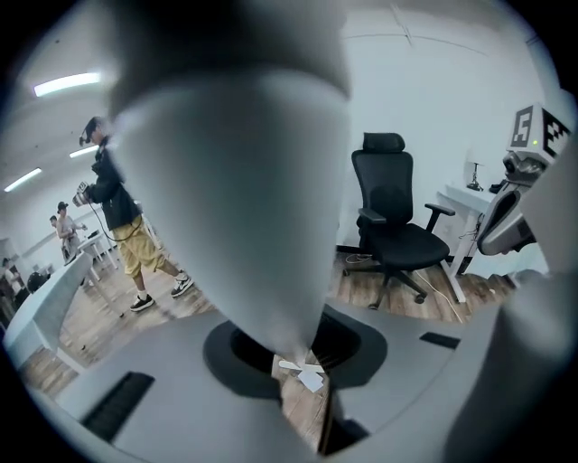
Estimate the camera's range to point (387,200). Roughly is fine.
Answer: The camera is 0.89 m from point (387,200).
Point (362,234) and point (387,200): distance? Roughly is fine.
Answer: The distance is about 0.38 m.
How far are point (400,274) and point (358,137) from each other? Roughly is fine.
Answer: Around 1.16 m.
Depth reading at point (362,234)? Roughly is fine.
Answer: The depth is 0.81 m.
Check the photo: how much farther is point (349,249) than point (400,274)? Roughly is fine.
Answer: by 0.57 m
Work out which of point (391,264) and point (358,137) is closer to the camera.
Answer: Point (391,264) is closer to the camera.
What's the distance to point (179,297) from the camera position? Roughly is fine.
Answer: 1.04 m or so.
